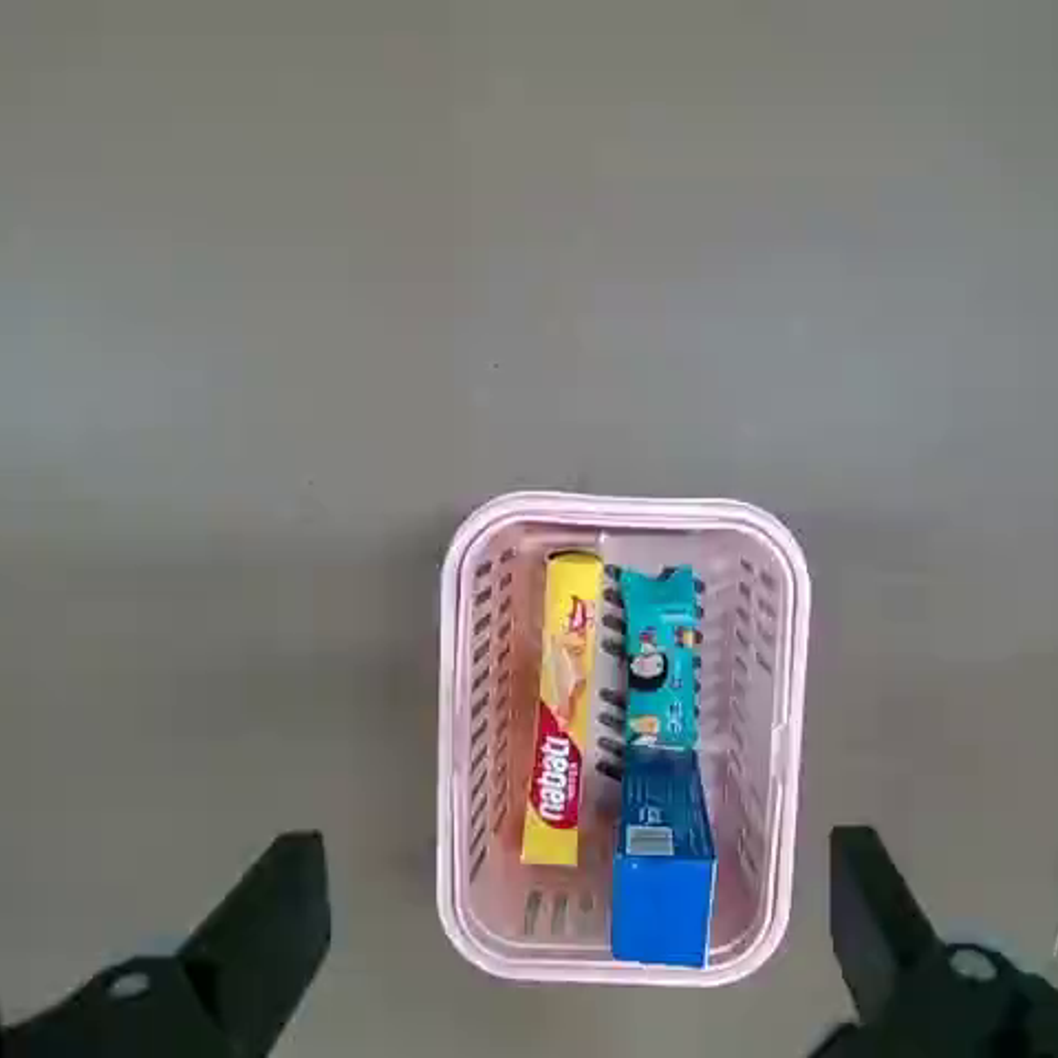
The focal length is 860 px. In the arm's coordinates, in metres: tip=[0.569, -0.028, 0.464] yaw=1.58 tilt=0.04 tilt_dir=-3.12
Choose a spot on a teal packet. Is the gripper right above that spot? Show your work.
Teal packet: pixel (655, 662)
Where the gripper would land: (624, 558)
Error right in the image ≈ 0.020 m
Error up in the image ≈ -0.067 m
Image right, in the arm's axes = (cos(yaw), sin(yaw)) = (cos(1.58), sin(1.58)) = (-0.009, 1.000)
Image up, in the arm's axes = (-sin(yaw), cos(yaw)) = (-1.000, -0.009)
Move = error right · image right + error up · image up = 0.020 · (-0.009, 1.000) + (-0.067) · (-1.000, -0.009) = (0.067, 0.021) m
New position = tip + move = (0.569, -0.028) + (0.067, 0.021) = (0.636, -0.007) m
Length of the move = √(0.067² + 0.021²) = 0.070 m
Lined up (within 0.02 m)? 0.070 ≥ 0.02, so no
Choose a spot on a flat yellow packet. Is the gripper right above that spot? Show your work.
Flat yellow packet: pixel (565, 739)
Where the gripper would land: (624, 558)
Error right in the image ≈ -0.037 m
Error up in the image ≈ -0.102 m
Image right, in the arm's axes = (cos(yaw), sin(yaw)) = (cos(1.58), sin(1.58)) = (-0.009, 1.000)
Image up, in the arm's axes = (-sin(yaw), cos(yaw)) = (-1.000, -0.009)
Move = error right · image right + error up · image up = -0.037 · (-0.009, 1.000) + (-0.102) · (-1.000, -0.009) = (0.102, -0.036) m
New position = tip + move = (0.569, -0.028) + (0.102, -0.036) = (0.671, -0.064) m
Length of the move = √(0.102² + (-0.036)²) = 0.108 m
Lined up (within 0.02 m)? 0.108 ≥ 0.02, so no
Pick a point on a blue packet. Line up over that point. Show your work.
Blue packet: pixel (664, 889)
Where the gripper would land: (624, 558)
Error right in the image ≈ 0.022 m
Error up in the image ≈ -0.159 m
Image right, in the arm's axes = (cos(yaw), sin(yaw)) = (cos(1.58), sin(1.58)) = (-0.009, 1.000)
Image up, in the arm's axes = (-sin(yaw), cos(yaw)) = (-1.000, -0.009)
Move = error right · image right + error up · image up = 0.022 · (-0.009, 1.000) + (-0.159) · (-1.000, -0.009) = (0.159, 0.023) m
New position = tip + move = (0.569, -0.028) + (0.159, 0.023) = (0.728, -0.005) m
Length of the move = √(0.159² + 0.023²) = 0.161 m
Lined up already (within 0.02 m)? 0.161 ≥ 0.02, so no
